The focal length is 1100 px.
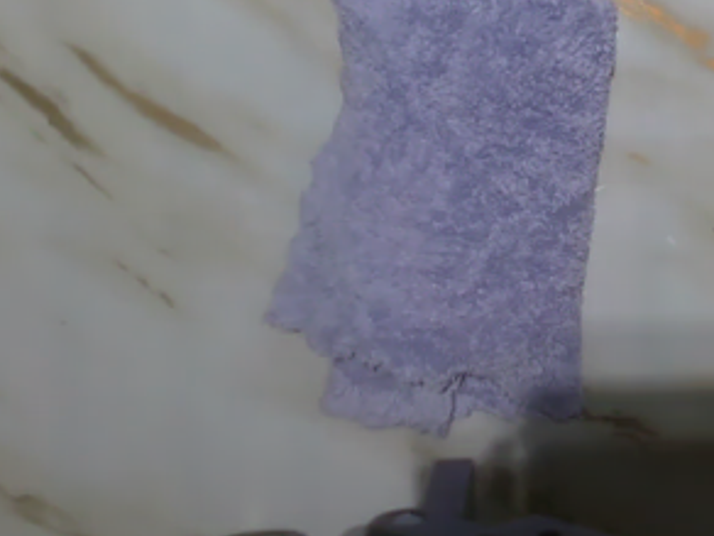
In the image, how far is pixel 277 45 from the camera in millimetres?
430

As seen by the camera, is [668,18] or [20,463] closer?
[668,18]

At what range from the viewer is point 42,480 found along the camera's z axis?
456 millimetres

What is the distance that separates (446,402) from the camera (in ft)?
1.40

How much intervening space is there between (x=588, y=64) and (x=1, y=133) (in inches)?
8.94

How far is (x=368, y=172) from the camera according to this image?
1.336 ft

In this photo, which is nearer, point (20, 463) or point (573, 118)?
point (573, 118)

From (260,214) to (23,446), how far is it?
0.13 metres

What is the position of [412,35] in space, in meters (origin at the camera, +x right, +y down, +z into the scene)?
(0.019, -0.082, 0.387)

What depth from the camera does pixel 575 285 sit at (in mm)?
405

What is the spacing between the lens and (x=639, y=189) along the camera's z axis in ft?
1.36

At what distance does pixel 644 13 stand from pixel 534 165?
0.257 feet

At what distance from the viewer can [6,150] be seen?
1.472 ft

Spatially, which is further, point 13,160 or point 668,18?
point 13,160

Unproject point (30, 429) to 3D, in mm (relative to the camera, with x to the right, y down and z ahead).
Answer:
(-124, 62, 455)

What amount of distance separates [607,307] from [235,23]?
7.09 inches

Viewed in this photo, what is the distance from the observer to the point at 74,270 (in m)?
0.45

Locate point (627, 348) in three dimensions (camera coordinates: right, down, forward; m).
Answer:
(0.104, 0.032, 0.419)

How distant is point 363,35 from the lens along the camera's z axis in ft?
1.29

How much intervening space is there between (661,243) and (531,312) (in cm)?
6.0

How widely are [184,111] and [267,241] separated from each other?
0.194 feet
